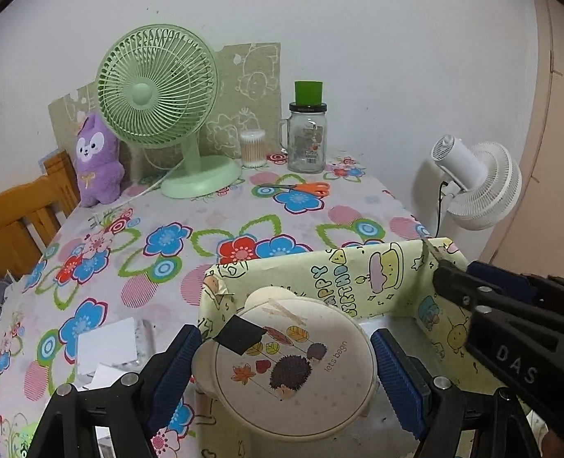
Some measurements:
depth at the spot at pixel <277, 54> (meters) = 0.48
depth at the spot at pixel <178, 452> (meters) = 0.13
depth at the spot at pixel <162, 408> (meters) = 0.06
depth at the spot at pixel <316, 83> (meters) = 0.41
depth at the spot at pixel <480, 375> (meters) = 0.12
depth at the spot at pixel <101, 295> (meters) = 0.27
